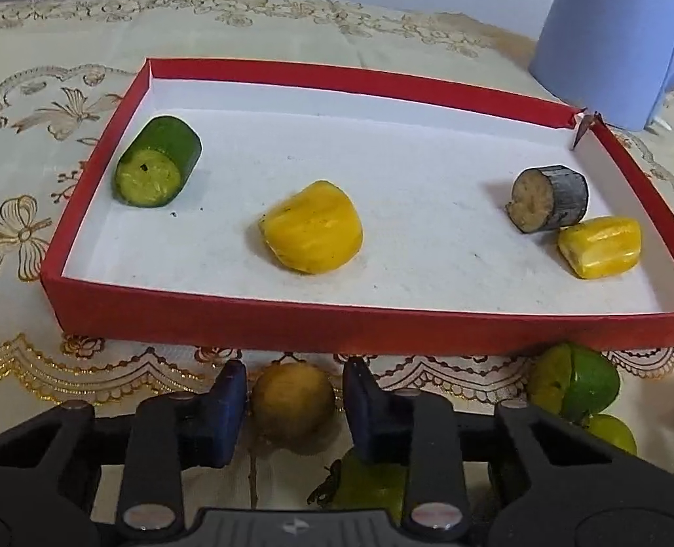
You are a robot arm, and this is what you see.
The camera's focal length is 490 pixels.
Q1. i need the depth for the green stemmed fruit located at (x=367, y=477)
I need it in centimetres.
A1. 12.1 cm

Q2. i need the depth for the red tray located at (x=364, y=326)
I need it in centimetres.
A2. 16.7 cm

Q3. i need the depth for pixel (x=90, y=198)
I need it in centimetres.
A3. 18.8 cm

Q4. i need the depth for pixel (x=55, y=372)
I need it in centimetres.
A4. 15.4 cm

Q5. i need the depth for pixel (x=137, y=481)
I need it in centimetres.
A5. 6.8 cm

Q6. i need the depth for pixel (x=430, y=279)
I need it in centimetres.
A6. 22.0 cm

